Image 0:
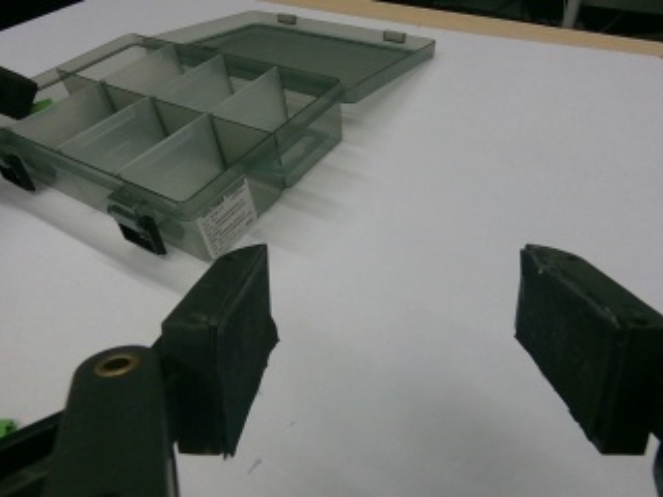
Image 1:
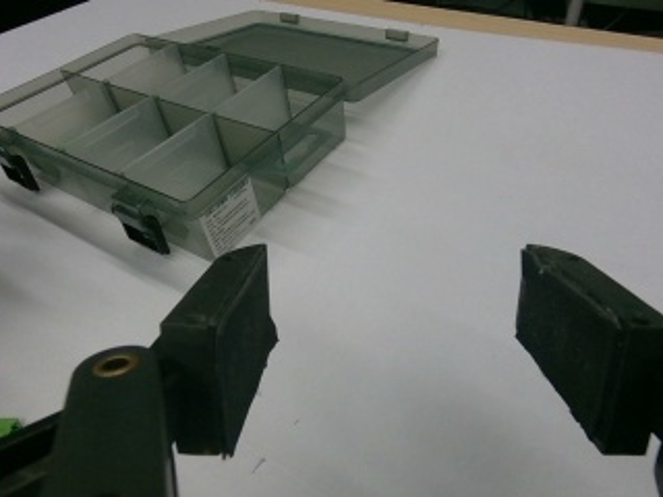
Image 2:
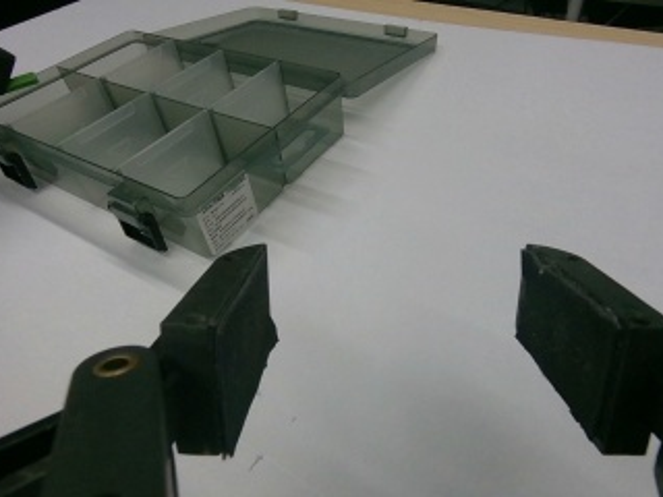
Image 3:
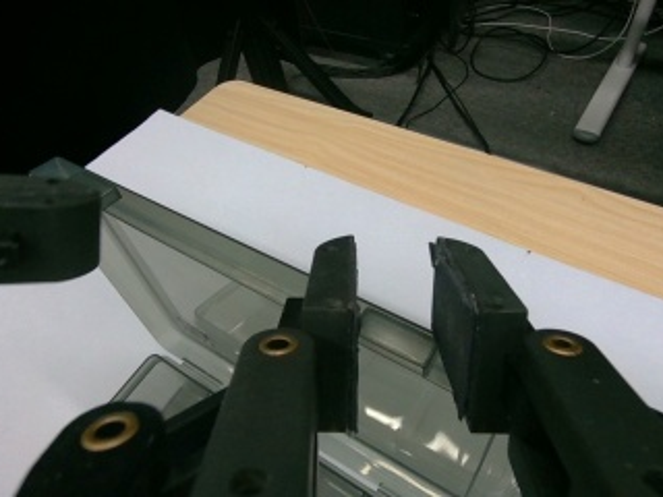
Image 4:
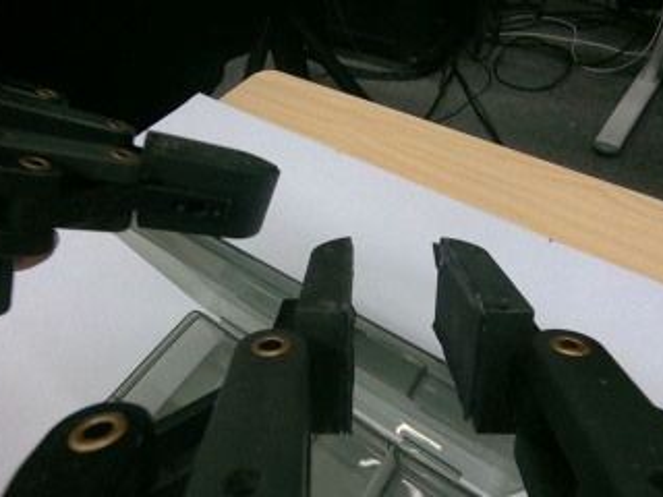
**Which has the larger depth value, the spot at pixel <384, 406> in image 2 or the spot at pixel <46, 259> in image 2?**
the spot at pixel <46, 259> in image 2

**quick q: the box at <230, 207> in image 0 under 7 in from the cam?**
nope

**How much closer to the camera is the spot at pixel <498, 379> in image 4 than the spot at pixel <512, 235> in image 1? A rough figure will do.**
6 in

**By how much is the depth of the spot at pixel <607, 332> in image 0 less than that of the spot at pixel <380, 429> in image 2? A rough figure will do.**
4 in

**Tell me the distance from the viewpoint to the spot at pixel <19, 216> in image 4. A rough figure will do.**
4 in

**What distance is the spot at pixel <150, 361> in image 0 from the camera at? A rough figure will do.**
3 in

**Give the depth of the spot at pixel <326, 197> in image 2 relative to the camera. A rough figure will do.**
10 in

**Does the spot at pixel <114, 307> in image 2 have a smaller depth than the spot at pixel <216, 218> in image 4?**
nope

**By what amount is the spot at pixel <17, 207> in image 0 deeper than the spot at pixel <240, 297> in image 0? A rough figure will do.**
8 in

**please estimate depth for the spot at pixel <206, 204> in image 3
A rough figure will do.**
15 in

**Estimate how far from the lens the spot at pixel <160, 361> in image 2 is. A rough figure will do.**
3 in

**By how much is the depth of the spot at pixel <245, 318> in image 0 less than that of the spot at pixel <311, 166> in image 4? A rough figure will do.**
13 in

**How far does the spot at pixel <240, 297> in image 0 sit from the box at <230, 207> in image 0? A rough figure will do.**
6 in

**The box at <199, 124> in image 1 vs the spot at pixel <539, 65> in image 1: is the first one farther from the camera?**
nope

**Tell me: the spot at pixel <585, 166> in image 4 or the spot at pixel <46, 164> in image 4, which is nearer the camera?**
the spot at pixel <46, 164> in image 4

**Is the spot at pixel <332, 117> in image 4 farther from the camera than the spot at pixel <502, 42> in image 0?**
yep

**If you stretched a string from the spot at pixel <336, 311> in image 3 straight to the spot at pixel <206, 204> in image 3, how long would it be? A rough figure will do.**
13 in

